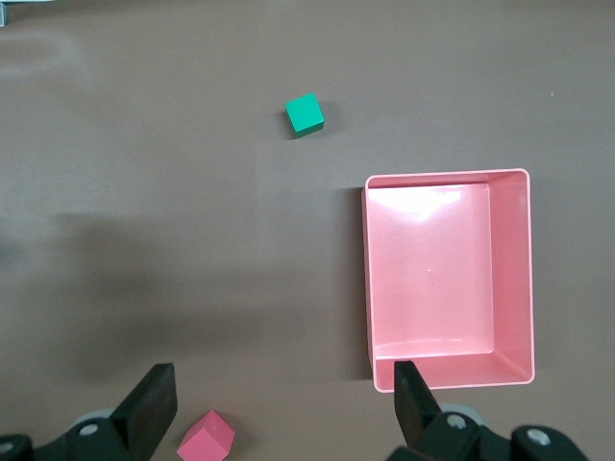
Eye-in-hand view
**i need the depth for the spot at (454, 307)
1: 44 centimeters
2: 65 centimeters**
2

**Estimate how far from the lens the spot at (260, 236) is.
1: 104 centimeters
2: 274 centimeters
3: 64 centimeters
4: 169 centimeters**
3

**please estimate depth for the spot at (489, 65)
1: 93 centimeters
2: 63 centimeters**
2

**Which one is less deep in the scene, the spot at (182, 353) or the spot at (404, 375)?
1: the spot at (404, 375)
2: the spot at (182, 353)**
1

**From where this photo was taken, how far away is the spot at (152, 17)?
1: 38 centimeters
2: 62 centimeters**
2

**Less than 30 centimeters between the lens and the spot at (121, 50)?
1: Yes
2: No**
2

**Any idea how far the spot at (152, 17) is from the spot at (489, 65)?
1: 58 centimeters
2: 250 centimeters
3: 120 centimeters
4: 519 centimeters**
1

